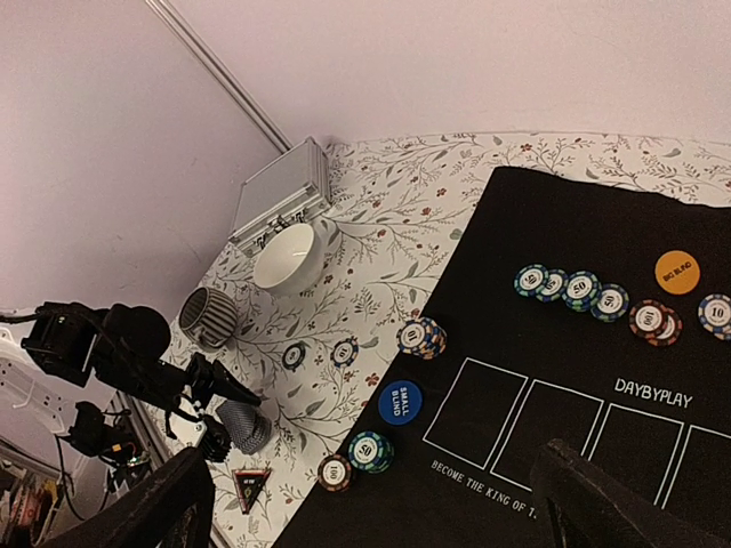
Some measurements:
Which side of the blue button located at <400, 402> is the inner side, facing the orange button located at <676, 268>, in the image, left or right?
Right

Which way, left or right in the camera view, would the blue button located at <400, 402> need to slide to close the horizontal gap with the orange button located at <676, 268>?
Right

